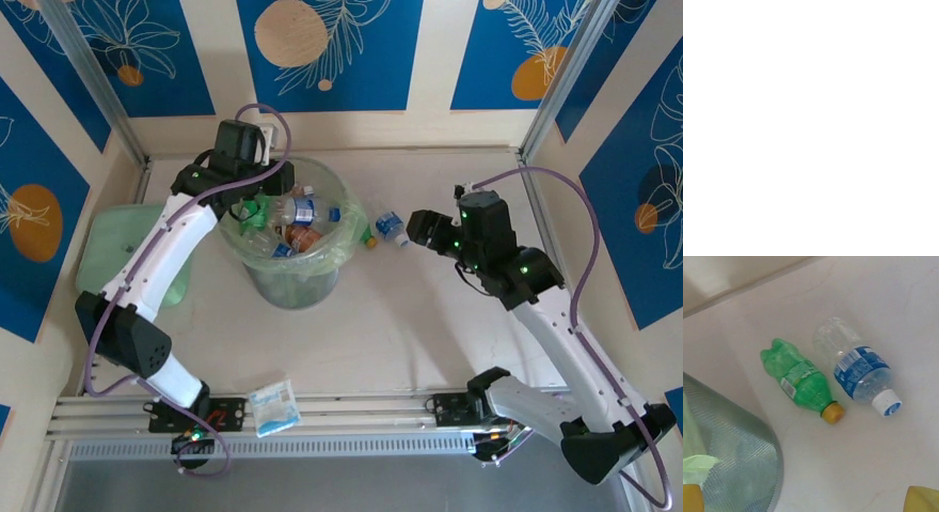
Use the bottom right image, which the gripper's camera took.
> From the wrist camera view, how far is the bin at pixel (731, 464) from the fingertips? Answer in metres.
About 0.237 metres from the bin at pixel (731, 464).
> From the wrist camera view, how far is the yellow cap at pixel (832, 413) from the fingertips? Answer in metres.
About 0.292 metres from the yellow cap at pixel (832, 413).
